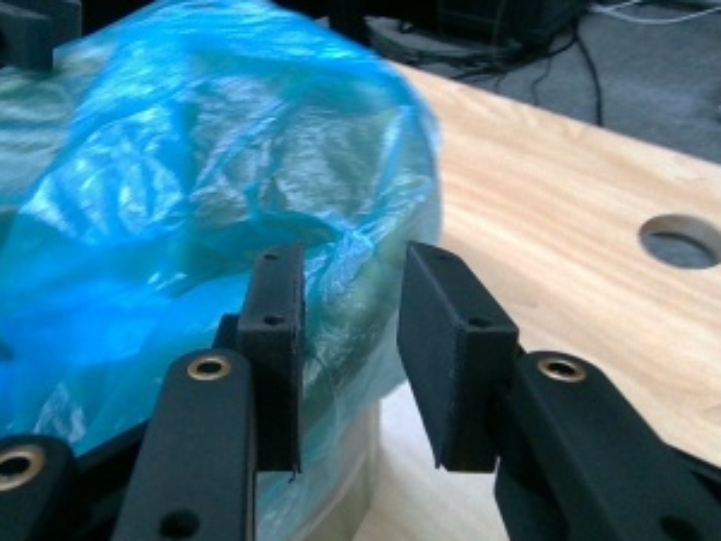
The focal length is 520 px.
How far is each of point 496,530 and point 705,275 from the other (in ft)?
0.69

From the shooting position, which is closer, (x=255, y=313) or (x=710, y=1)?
(x=255, y=313)

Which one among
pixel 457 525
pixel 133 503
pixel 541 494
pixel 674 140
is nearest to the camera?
pixel 133 503

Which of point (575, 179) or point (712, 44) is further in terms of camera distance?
point (712, 44)

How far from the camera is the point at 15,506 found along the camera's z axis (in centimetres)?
4.8

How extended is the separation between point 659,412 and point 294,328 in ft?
0.93

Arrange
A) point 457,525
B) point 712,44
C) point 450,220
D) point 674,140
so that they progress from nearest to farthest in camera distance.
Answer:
1. point 457,525
2. point 450,220
3. point 674,140
4. point 712,44

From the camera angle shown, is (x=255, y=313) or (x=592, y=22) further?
(x=592, y=22)

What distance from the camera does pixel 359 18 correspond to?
1.55m

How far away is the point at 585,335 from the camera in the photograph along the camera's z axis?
0.33 m

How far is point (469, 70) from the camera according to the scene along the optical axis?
1649mm

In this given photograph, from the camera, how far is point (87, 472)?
0.195 feet

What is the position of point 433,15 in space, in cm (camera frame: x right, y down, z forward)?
(21.7, -77.1, 159.7)

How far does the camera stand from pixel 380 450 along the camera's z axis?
294 mm

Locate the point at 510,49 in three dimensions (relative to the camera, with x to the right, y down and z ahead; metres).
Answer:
(0.447, -0.669, 1.623)

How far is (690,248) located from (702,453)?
143 millimetres

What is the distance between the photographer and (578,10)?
1.69m

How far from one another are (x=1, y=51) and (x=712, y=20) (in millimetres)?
2003

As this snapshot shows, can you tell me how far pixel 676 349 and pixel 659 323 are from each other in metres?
0.02

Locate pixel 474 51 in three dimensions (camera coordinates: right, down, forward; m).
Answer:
(0.347, -0.677, 1.650)

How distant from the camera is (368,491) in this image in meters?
0.26

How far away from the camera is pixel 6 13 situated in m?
0.19
